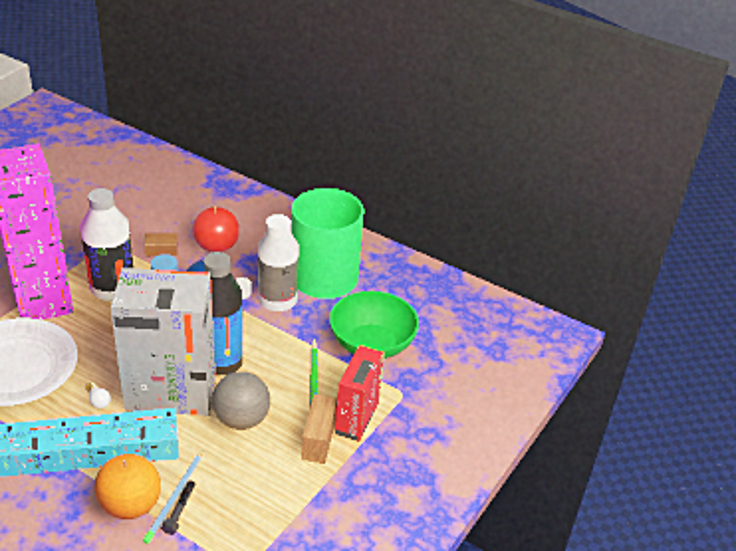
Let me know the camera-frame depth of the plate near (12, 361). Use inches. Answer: 48.1
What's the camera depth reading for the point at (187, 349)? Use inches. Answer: 43.8
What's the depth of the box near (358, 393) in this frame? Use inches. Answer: 44.0
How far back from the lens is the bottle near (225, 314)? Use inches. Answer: 46.1
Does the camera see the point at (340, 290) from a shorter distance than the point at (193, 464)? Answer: no
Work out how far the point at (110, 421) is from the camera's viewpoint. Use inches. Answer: 44.0
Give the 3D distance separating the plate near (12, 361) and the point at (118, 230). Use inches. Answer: 8.0
